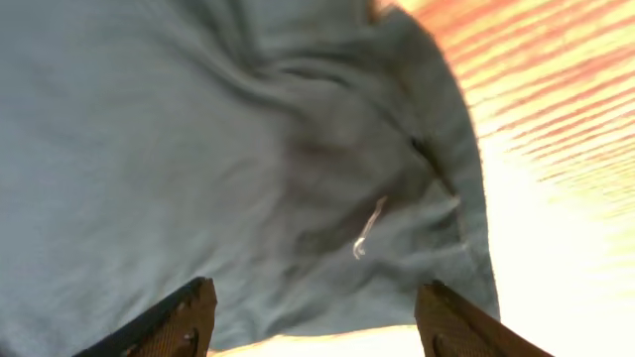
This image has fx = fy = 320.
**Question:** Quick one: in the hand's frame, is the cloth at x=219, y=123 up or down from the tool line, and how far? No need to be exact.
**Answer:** 3 cm up

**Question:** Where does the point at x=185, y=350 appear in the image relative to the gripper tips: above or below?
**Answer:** below

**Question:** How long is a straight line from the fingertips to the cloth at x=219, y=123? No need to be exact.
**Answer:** 9 cm

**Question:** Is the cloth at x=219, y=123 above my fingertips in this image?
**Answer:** yes

